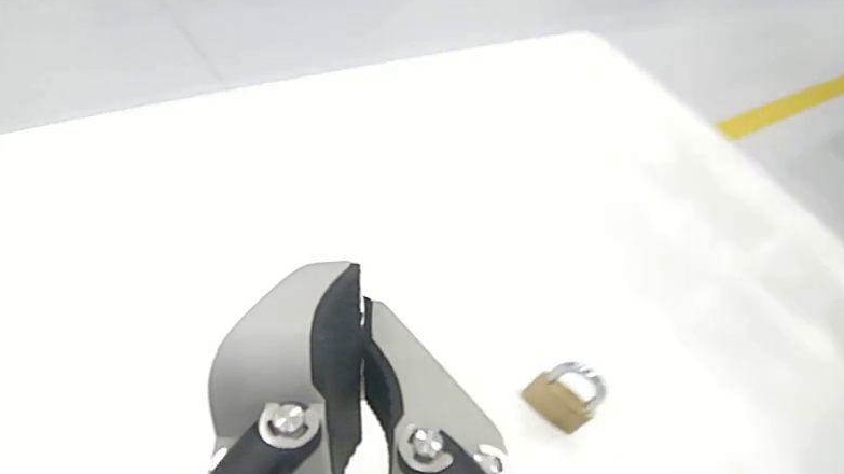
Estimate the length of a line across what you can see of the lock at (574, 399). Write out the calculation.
True span: about 4.3 cm
Endpoints: (546, 372), (592, 417)
Span in the image = sqrt((592 - 546)^2 + (417 - 372)^2) = 64 px
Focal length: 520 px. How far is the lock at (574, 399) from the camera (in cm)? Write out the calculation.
Distance = focal length * true span / span in the image = 520 * 4.3 / 64 = 34.9 cm
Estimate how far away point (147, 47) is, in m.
1.466
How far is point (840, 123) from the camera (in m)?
2.193
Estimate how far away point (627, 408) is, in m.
0.394
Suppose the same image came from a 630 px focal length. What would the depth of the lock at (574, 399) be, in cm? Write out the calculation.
Distance = focal length * true span / span in the image = 630 * 4.3 / 64 = 42.3 cm
